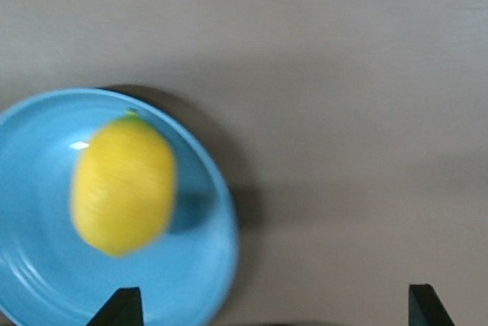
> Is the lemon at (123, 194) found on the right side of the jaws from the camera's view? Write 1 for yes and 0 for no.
0
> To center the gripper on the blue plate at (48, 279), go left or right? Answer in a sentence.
The blue plate at (48, 279) is positioned to the gripper's left.
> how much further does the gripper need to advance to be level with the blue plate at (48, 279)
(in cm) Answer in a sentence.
Along the gripper's pointing direction, the blue plate at (48, 279) lies ahead of the fingertips by 16.8 cm.
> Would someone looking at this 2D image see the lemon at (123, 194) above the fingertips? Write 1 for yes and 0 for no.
1.
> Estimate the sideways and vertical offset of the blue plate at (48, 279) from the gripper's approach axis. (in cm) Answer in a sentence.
Aligning the claw with the blue plate at (48, 279) in the tool frame takes 18.2 cm left and 7.5 cm down.
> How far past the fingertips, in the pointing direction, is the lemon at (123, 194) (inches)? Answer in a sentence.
The approach depth from the fingertips to the lemon at (123, 194) is about 4.2 in.
